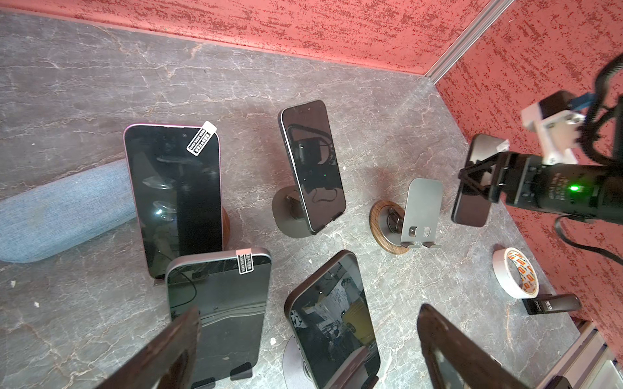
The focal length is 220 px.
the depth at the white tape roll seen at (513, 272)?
47.5 centimeters
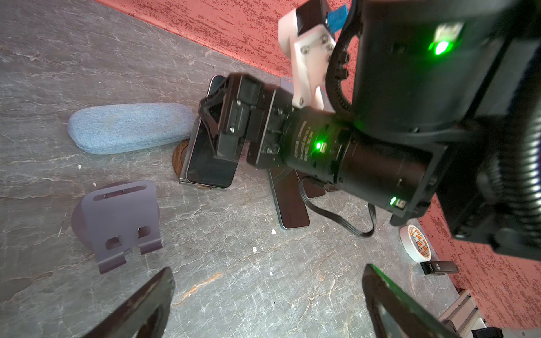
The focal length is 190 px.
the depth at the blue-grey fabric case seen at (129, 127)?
26.9 centimeters
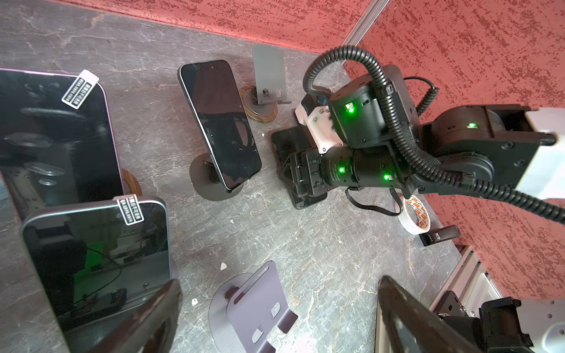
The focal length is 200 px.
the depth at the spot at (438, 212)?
62.2 centimeters
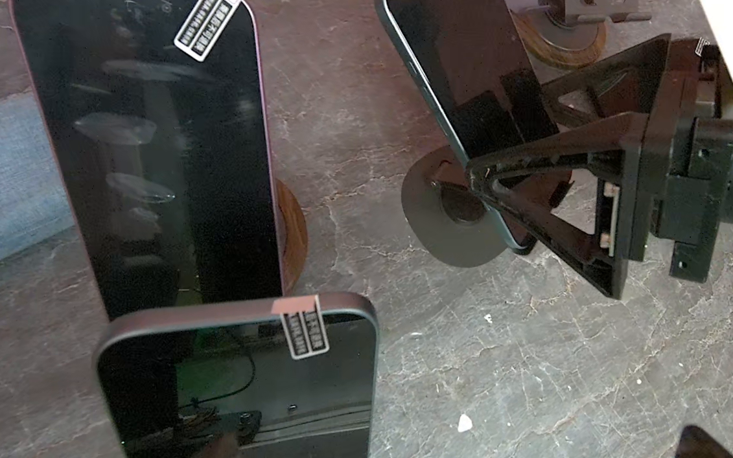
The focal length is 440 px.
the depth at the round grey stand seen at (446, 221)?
29.2 centimeters
